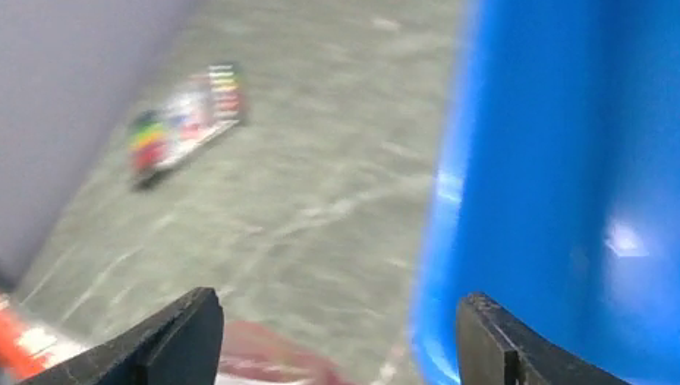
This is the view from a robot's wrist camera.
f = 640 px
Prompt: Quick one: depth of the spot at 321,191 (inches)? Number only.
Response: 21

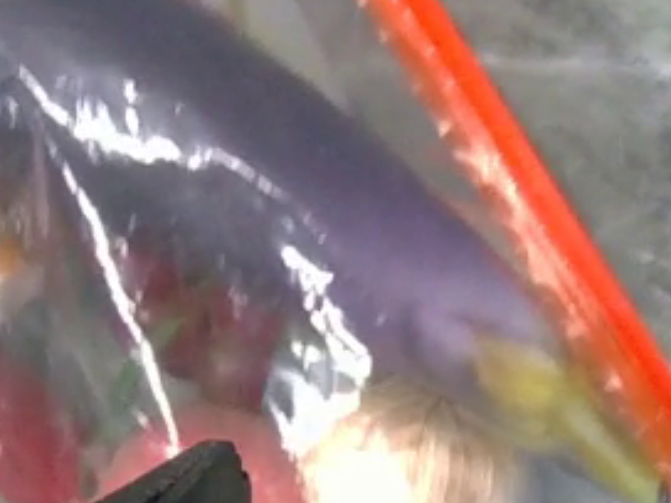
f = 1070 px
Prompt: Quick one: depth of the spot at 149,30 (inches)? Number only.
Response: 7

